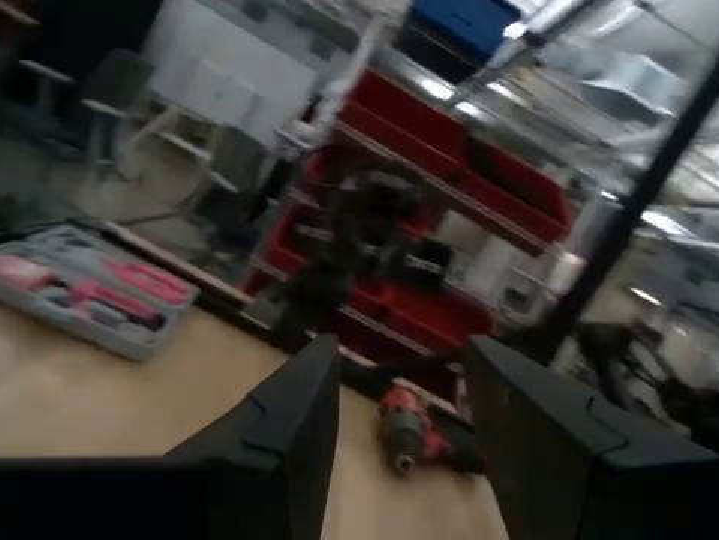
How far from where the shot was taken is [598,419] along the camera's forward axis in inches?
2.67

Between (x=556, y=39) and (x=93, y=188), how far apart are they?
12.945 ft

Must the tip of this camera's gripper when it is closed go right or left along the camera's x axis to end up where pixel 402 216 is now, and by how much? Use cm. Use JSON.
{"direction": "right", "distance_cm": 4.0}

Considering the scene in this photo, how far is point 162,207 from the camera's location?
4.110 m

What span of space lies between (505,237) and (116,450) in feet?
7.281

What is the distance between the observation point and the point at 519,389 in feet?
0.255

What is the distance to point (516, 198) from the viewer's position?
2.261m

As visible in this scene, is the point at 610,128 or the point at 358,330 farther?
the point at 610,128

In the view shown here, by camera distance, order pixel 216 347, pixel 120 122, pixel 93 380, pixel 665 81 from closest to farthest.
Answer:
1. pixel 93 380
2. pixel 216 347
3. pixel 120 122
4. pixel 665 81

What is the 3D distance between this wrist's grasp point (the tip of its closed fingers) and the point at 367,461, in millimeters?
508

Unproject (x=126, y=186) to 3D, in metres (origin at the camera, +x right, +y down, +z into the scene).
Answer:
(-1.980, -0.707, 4.105)

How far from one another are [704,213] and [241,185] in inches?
170.89

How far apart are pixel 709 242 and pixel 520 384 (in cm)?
587.4

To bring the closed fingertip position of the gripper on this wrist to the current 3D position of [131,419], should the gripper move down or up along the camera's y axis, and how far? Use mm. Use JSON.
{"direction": "down", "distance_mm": 111}

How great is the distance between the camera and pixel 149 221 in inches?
143.25

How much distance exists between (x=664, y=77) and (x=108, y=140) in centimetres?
409.2

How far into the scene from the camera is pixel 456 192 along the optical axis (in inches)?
88.70

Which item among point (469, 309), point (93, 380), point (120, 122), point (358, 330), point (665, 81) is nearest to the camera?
point (93, 380)

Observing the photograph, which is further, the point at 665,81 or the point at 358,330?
the point at 665,81

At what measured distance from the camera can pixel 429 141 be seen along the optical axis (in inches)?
87.18

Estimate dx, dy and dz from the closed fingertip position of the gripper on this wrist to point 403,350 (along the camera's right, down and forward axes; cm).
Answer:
(19.0, 34.4, 209.4)

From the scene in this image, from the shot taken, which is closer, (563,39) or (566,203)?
(566,203)

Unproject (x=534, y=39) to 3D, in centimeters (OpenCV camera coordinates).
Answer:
(146.1, -192.5, 405.3)

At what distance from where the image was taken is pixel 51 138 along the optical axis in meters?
2.775

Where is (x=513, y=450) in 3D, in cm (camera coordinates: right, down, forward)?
(2.6, 3.0, 8.0)

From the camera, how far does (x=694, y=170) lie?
4506 millimetres

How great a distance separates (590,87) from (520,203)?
2.492 metres
